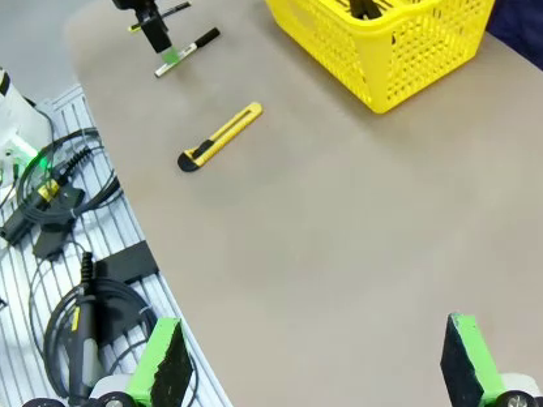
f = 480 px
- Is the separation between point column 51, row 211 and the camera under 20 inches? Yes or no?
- No.
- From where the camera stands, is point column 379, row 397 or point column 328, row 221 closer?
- Point column 379, row 397.
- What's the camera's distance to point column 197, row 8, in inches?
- About 35.5 inches.
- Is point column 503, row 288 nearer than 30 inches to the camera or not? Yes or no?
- Yes.
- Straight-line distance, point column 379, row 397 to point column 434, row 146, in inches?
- About 12.2 inches.
